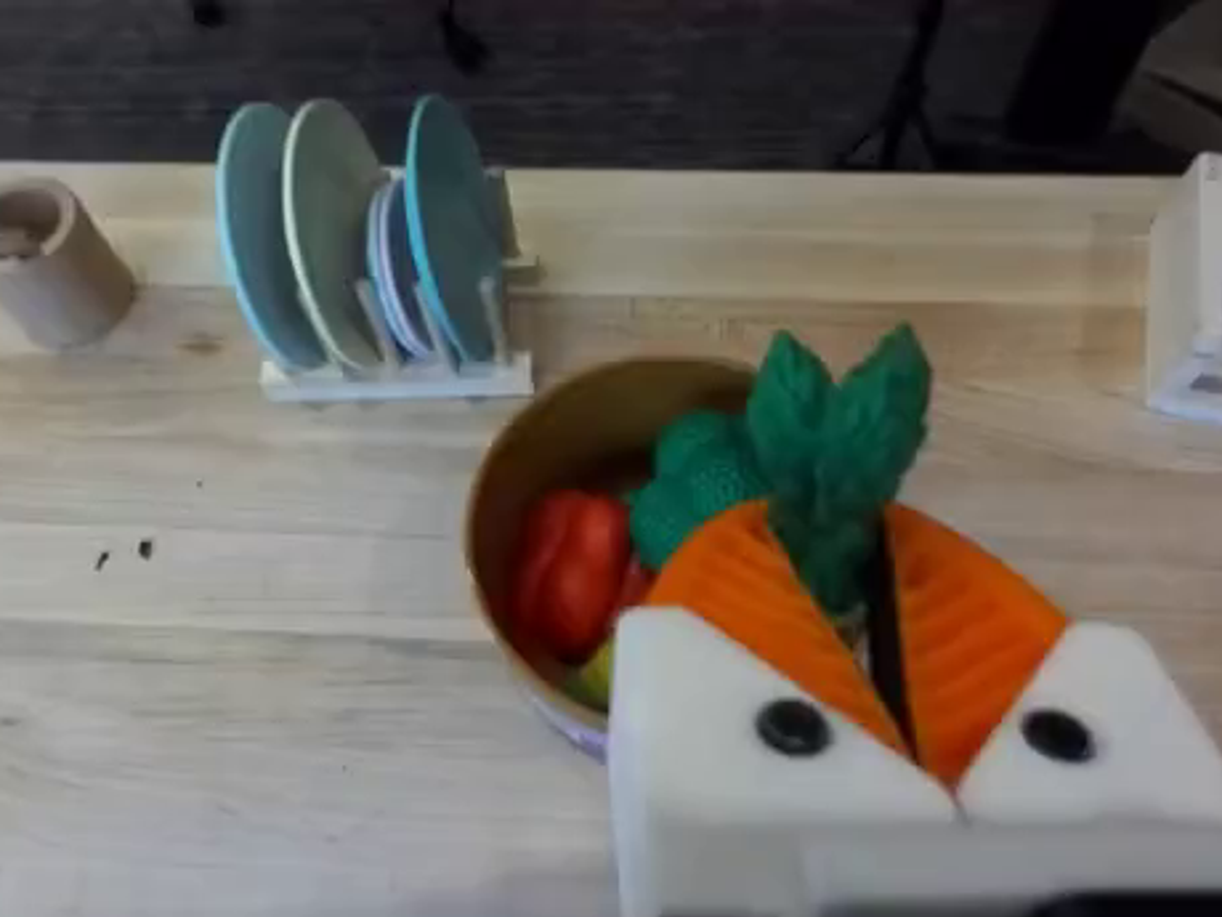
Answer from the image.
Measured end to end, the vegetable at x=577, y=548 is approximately 6 cm.
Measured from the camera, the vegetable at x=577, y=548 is 35 cm away.
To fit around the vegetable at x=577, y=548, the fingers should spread 4 cm.
